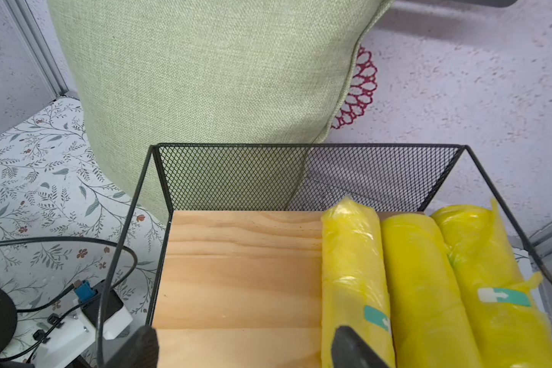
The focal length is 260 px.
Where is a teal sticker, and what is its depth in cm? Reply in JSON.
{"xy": [375, 317], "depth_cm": 17.7}
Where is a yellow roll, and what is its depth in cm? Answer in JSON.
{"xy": [439, 362], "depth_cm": 16.4}
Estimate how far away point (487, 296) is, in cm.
18.9
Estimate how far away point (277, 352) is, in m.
0.20
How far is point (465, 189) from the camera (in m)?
0.49
